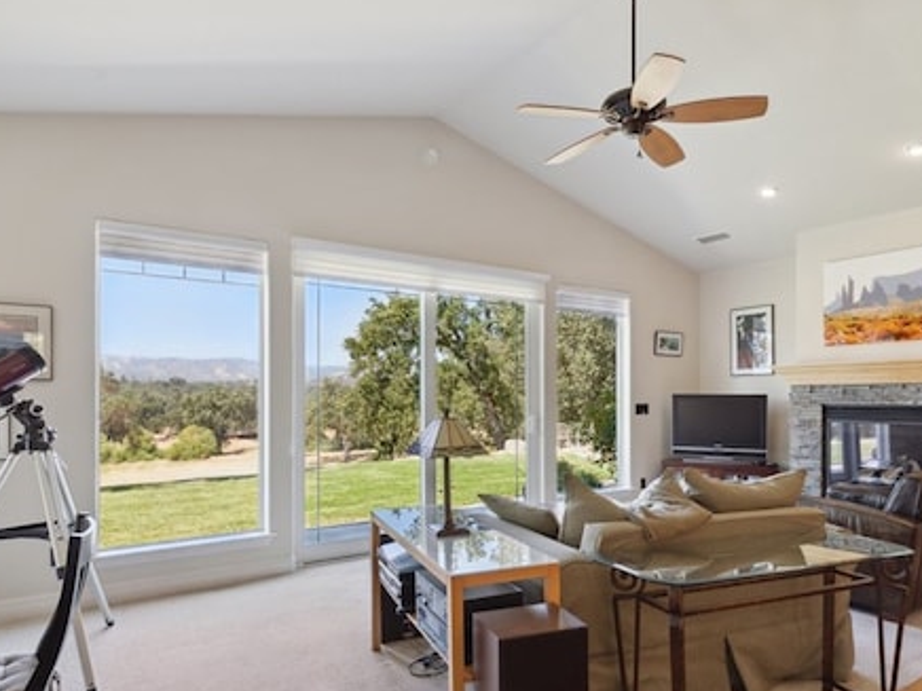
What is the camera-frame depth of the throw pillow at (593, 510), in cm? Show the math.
Edges: (572, 474), (572, 546)
Actual size across the line of sight ≈ 29.3 cm
Size in the image = 546 − 474 = 72 px
Focal length ≈ 600 px
Distance from the camera = focal length × actual size ÷ size in the image = 600 × 29.3 ÷ 72 = 244.2 cm
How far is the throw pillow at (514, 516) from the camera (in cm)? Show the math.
Edges: (477, 497), (559, 526)
Actual size across the line of sight ≈ 38.6 cm
Size in the image = √((559 − 477)² + (526 − 497)²) = 87 px
Distance from the camera = focal length × actual size ÷ size in the image = 600 × 38.6 ÷ 87 = 266.2 cm
